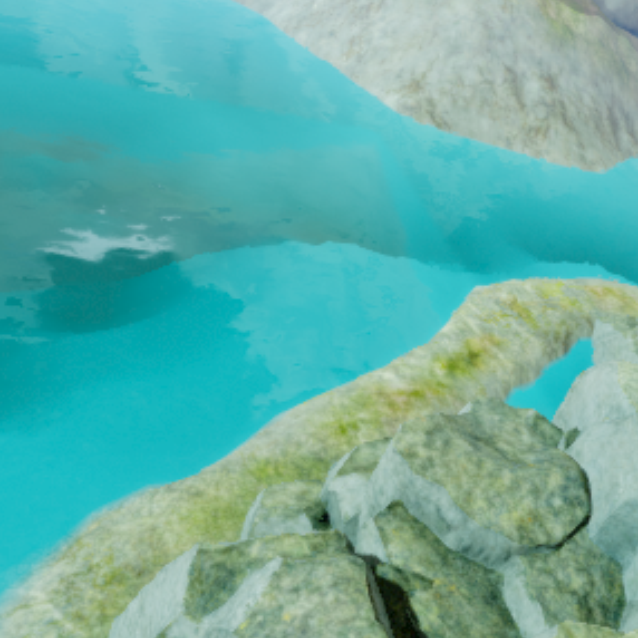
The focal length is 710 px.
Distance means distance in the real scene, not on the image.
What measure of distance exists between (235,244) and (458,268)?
29.7 ft

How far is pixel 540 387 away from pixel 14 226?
65.4 feet

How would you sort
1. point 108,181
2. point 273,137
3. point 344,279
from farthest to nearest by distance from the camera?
point 273,137, point 108,181, point 344,279

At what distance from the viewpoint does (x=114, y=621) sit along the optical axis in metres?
12.6

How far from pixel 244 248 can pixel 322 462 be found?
12.0 meters

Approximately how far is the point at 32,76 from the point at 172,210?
8349mm

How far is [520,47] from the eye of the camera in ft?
119

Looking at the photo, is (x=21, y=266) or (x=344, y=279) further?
(x=21, y=266)

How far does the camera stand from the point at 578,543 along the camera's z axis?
418 inches

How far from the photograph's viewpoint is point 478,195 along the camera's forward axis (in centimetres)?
3337

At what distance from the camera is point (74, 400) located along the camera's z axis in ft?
59.3

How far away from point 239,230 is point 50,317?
9.24m

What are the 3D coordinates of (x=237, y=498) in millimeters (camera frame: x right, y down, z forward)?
(-1466, 3524, 14988)

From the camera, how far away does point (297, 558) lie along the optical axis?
9.44 meters

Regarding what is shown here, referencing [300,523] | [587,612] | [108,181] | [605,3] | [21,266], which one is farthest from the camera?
[605,3]

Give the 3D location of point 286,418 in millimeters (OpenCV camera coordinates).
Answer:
(-611, 2275, 17296)

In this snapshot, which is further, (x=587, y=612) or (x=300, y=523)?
(x=300, y=523)

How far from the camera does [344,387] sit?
1854 centimetres

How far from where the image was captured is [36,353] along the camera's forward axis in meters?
20.9

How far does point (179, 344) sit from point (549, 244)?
21.2m

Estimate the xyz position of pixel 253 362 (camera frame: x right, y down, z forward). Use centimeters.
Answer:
(-158, 111, 1992)

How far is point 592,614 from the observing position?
32.2 feet
